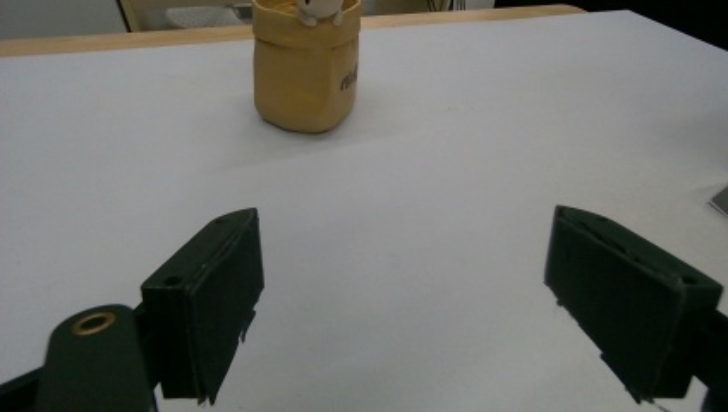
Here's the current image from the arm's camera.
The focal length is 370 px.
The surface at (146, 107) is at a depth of 27.6 cm.
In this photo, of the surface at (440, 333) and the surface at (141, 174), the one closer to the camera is the surface at (440, 333).
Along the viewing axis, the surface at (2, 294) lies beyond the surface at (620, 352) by 9.0 cm.
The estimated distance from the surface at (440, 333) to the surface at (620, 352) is 9.9 cm.
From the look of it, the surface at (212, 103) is 28.5 cm from the camera.
